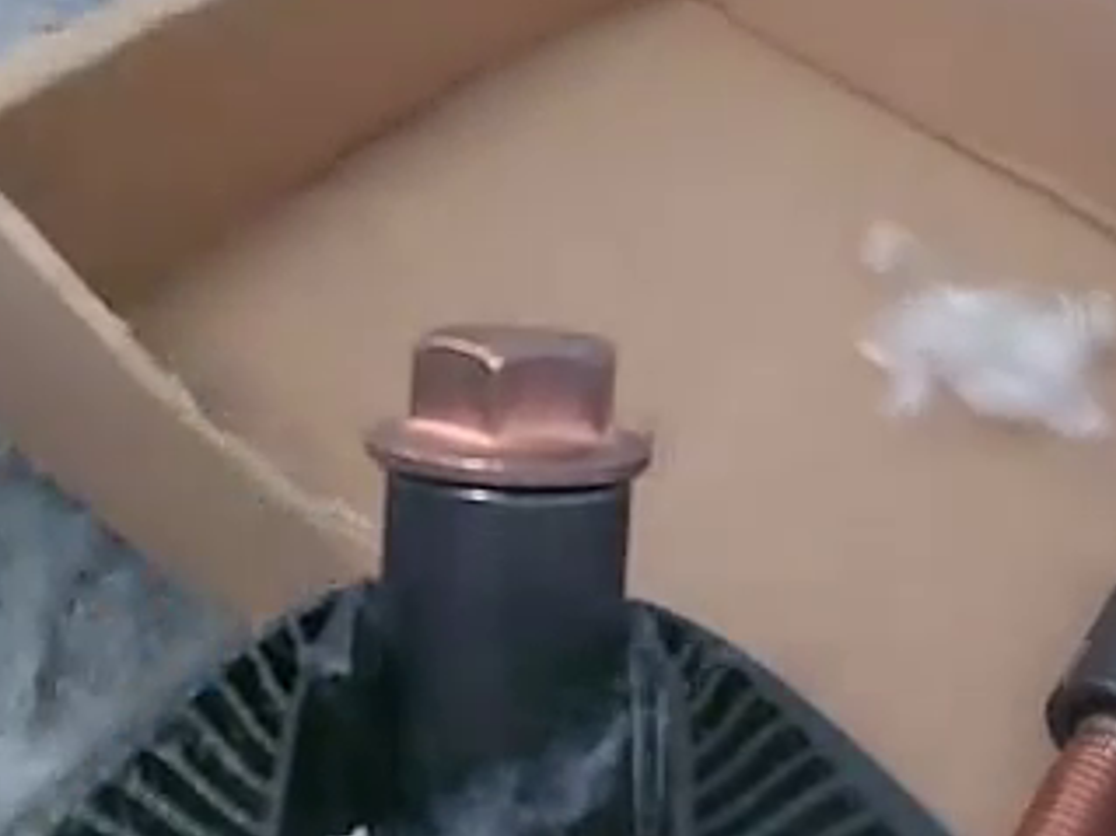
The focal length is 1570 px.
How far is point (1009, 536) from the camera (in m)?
0.207
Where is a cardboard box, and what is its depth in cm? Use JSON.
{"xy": [285, 61], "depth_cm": 20.8}
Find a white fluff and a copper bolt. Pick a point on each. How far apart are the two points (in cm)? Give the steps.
White fluff: pixel (1002, 344), depth ~ 22.1 cm
Copper bolt: pixel (509, 431), depth ~ 10.4 cm
Offset in the image plane ~ 6.3 cm
Depth offset = 22.1 - 10.4 = 11.7 cm
Straight-line distance = sqrt(offset in the image plane**2 + depth offset**2) = sqrt(6.3**2 + 11.7**2) = 13.3 cm
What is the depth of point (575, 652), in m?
0.107
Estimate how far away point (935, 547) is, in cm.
20.3
